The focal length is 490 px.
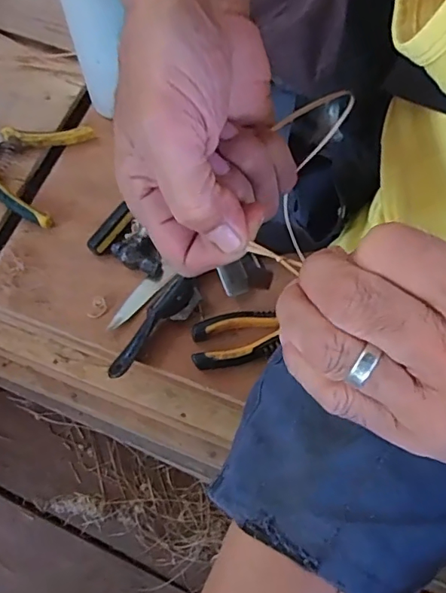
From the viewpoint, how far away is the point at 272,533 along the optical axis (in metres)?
0.318

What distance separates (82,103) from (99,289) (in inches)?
10.80

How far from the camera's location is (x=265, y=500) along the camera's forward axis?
335 millimetres

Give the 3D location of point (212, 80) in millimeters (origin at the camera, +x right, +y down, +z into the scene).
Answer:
(-4, -87, 207)

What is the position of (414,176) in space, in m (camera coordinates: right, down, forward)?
(0.111, -0.069, 0.294)

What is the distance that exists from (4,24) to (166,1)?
1.820 feet

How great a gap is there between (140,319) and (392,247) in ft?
1.208

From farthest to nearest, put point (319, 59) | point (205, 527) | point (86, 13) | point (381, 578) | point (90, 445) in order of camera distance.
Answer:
point (90, 445) → point (205, 527) → point (86, 13) → point (319, 59) → point (381, 578)

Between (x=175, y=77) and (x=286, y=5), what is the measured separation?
0.999 ft

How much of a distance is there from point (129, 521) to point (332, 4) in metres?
0.666

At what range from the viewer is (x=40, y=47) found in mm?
646

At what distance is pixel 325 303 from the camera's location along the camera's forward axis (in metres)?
0.180

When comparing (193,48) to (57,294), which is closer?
(193,48)

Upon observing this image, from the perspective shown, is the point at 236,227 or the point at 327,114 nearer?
the point at 236,227

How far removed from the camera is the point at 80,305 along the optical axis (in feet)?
1.706

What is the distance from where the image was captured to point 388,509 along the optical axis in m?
0.331

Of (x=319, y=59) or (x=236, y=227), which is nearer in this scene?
(x=236, y=227)

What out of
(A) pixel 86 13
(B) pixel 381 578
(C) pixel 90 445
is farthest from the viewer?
(C) pixel 90 445

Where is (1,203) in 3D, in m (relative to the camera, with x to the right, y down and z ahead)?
(-0.254, -0.106, 0.564)

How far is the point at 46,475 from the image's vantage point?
2.423 feet

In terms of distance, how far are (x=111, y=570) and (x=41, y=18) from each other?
0.739m

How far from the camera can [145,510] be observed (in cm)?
71.1

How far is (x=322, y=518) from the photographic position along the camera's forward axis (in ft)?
1.050
